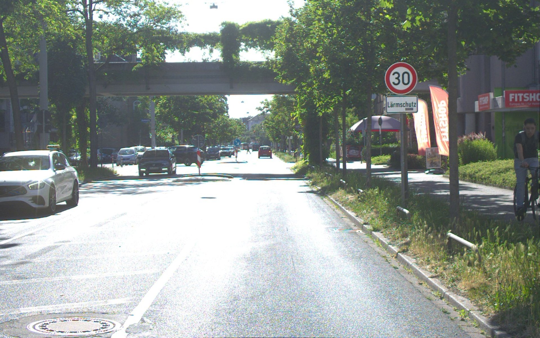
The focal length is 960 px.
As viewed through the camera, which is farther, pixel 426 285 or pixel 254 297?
pixel 426 285

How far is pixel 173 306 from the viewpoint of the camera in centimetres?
939

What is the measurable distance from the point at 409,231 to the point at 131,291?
6400 mm

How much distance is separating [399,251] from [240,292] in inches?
178

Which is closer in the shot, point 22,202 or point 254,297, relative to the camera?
point 254,297

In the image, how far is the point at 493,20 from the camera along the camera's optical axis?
13325mm

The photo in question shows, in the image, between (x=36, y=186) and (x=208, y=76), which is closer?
(x=36, y=186)

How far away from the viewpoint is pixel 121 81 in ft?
182

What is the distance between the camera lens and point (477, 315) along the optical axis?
897 cm

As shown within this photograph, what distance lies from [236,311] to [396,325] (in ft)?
5.10

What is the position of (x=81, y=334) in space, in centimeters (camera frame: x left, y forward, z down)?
(155, 798, 138)

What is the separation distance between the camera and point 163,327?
26.3ft

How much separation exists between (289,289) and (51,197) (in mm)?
12776

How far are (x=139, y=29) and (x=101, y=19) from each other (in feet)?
14.6

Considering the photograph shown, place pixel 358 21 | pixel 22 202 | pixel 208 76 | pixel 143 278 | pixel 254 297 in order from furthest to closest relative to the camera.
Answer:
pixel 208 76 > pixel 22 202 > pixel 358 21 > pixel 143 278 > pixel 254 297

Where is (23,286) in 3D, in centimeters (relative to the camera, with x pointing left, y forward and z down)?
(269, 1060, 132)

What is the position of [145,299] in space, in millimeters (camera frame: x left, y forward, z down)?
(1245, 9793, 1350)

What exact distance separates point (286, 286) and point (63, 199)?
1275 centimetres

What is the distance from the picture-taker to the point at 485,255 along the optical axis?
11.9 meters

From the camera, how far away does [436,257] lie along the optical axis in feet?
41.1

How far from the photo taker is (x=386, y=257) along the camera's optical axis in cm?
1408

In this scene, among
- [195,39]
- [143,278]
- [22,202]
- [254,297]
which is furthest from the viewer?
[195,39]

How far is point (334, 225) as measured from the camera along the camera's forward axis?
19.5 meters
